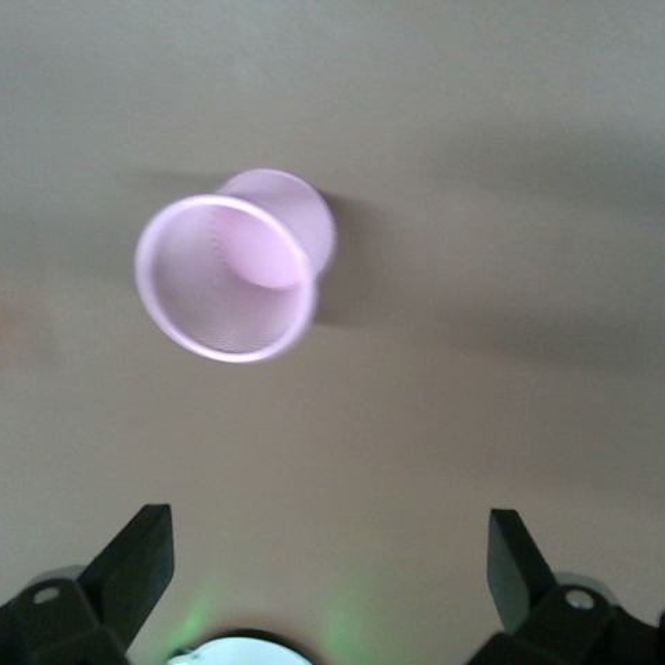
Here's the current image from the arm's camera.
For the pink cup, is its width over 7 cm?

yes

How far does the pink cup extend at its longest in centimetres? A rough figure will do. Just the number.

12

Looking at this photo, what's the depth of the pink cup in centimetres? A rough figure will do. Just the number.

36

